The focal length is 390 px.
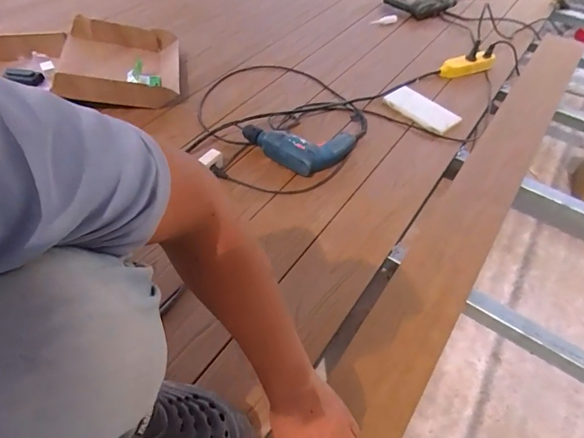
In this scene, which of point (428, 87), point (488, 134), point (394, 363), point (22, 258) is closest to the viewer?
point (22, 258)

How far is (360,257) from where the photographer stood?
800 mm

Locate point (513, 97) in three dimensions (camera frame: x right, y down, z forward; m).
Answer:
(0.669, -0.366, 1.184)

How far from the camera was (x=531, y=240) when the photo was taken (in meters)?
1.017

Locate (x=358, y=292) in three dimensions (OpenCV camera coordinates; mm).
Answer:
(128, 140, 751)

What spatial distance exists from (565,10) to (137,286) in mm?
2111

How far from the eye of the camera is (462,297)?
741mm

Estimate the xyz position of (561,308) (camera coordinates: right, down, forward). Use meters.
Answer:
(0.619, 0.207, 0.898)

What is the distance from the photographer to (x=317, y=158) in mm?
906

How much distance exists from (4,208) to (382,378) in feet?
2.002

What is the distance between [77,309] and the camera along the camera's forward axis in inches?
6.85

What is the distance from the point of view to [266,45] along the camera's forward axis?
1301mm

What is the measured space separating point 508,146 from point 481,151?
78mm

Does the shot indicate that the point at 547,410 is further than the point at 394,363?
Yes

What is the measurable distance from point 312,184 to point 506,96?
0.703 metres

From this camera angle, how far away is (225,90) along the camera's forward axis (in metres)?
1.151

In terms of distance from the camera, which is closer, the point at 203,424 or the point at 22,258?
the point at 22,258

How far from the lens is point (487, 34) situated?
4.501 feet

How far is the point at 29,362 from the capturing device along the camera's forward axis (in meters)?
0.161

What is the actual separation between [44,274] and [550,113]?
134.3cm

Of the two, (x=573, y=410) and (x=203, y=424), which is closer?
(x=203, y=424)

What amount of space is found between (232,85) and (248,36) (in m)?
0.298

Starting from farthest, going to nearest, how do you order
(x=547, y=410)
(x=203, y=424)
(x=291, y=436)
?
(x=547, y=410), (x=203, y=424), (x=291, y=436)
